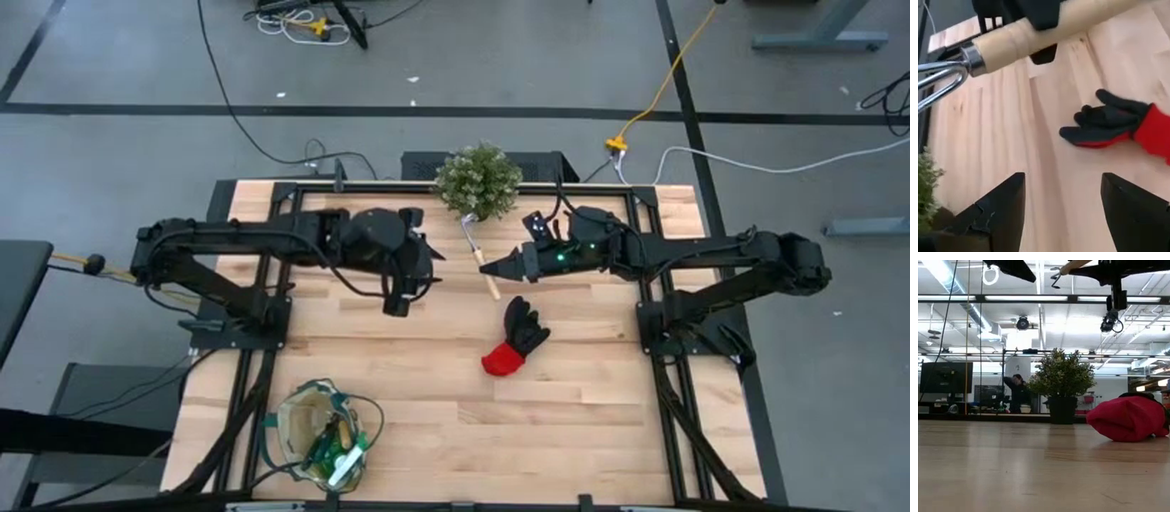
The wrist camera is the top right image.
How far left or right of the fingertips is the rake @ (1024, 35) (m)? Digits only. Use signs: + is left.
0.019

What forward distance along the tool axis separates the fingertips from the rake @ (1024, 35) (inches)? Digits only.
1.5

